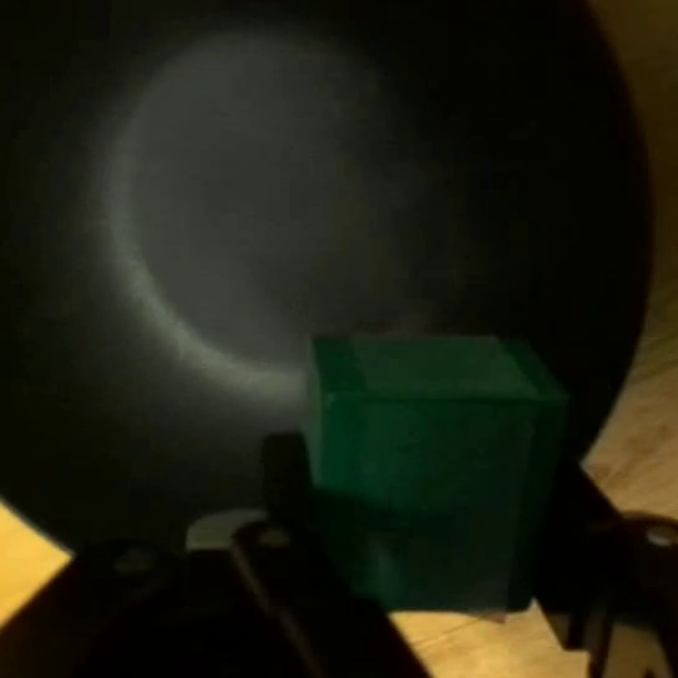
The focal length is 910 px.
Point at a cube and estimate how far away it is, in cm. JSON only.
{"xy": [430, 479], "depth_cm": 13.8}
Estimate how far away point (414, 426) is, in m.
0.135
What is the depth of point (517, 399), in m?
0.134
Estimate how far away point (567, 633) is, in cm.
14.2
